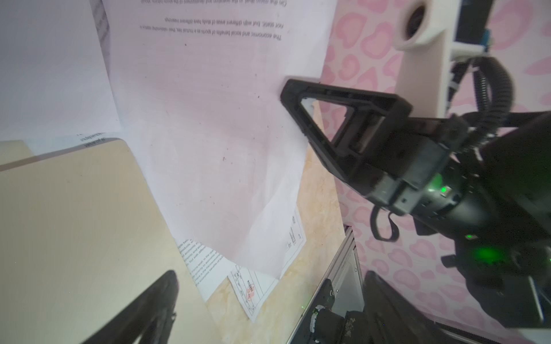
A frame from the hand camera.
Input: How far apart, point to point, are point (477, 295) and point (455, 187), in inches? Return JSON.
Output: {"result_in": 3.9}
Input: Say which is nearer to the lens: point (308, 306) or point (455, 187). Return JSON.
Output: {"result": "point (455, 187)"}
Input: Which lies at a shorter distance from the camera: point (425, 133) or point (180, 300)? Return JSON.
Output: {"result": "point (425, 133)"}
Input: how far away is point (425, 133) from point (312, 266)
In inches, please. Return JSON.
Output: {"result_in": 16.5}
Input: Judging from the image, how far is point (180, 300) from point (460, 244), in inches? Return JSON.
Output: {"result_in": 11.8}
